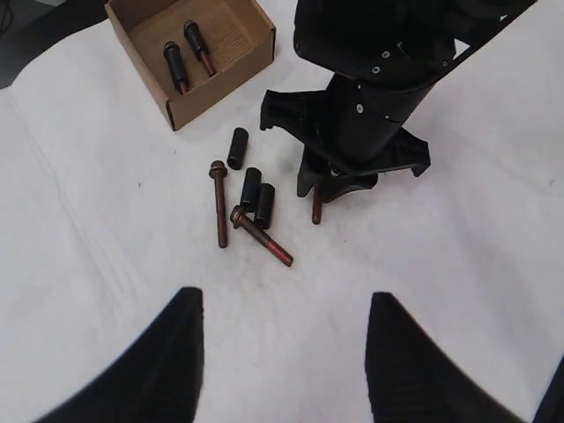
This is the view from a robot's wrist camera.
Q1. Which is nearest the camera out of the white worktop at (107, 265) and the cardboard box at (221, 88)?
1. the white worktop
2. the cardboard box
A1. 1. the white worktop

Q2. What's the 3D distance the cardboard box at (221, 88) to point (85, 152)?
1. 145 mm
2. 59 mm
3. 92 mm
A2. 1. 145 mm

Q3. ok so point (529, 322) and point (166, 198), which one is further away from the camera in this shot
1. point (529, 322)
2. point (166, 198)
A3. 2. point (166, 198)

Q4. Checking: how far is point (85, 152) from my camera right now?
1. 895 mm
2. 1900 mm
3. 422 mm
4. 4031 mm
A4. 3. 422 mm

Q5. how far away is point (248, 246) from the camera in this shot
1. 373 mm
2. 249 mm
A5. 1. 373 mm

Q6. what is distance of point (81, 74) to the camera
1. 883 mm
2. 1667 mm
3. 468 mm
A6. 3. 468 mm

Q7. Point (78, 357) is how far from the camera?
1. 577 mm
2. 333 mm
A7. 2. 333 mm

